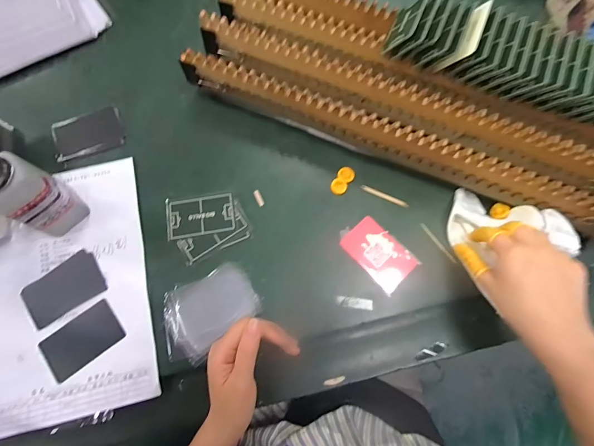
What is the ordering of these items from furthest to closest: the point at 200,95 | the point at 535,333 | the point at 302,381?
the point at 200,95 > the point at 302,381 > the point at 535,333

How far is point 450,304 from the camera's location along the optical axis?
0.40m

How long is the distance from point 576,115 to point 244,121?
414 mm

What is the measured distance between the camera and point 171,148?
448 millimetres

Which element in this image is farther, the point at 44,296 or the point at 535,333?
the point at 44,296

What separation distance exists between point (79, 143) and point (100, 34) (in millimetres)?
190

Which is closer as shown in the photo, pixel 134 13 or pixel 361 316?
pixel 361 316

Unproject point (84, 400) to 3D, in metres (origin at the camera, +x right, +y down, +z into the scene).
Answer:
(-0.229, 0.192, 0.354)

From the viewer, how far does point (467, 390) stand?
3.489 ft

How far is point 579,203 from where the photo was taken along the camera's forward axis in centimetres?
36.1

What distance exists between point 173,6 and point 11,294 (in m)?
0.46

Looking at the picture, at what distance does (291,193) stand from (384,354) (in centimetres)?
22.7

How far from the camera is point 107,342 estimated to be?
0.37 m

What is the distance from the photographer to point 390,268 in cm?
40.7

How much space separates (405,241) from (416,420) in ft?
0.94

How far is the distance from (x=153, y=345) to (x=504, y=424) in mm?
1185

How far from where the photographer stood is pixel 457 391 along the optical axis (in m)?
1.06

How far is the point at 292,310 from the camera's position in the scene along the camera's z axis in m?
0.39

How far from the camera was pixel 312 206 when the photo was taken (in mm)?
425

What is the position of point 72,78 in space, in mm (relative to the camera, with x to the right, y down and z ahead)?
(-332, -213, 484)

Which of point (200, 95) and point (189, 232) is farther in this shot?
point (200, 95)

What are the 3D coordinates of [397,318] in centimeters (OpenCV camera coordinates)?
(12.0, 11.4, 39.3)

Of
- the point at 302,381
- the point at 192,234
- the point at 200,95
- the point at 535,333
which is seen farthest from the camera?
the point at 200,95
